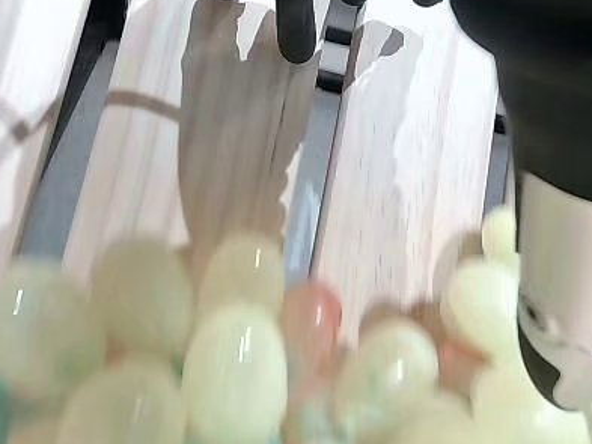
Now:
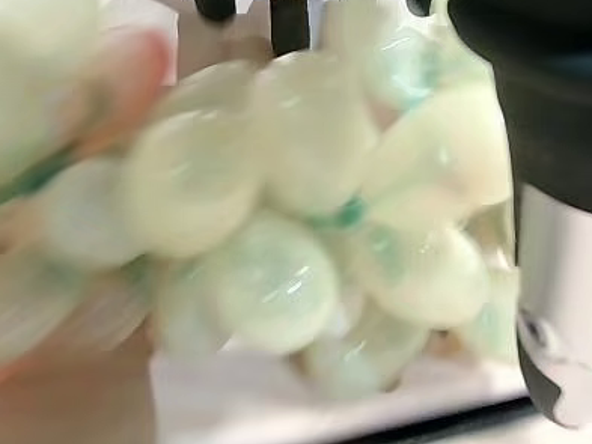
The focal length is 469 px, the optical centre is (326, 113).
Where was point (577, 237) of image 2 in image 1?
on the gripper
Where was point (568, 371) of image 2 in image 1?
on the gripper
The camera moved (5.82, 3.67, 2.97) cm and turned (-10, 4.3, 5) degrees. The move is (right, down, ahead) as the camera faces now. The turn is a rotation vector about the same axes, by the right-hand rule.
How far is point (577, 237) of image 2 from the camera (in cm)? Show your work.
Match in image 1: it moves with the camera, so can't triangulate
Depth by eye ≈ 6.0 cm
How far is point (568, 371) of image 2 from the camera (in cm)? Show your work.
Match in image 1: it moves with the camera, so can't triangulate
Depth by eye ≈ 7.2 cm
